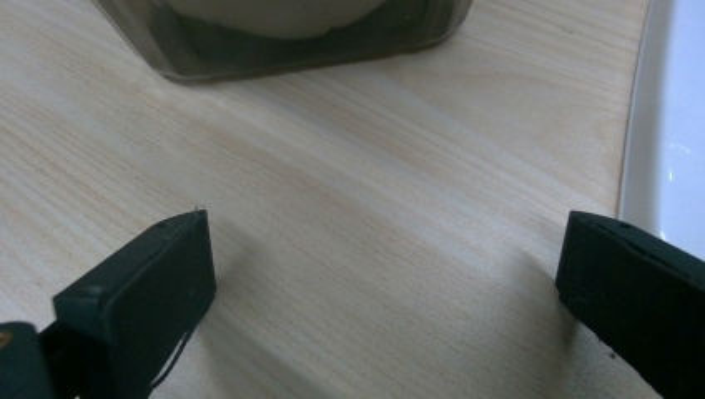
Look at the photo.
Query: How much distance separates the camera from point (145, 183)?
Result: approximately 0.112 m
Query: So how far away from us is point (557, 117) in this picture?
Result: approximately 0.123 m
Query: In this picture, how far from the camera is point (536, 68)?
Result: approximately 0.134 m
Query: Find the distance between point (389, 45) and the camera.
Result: approximately 0.130 m
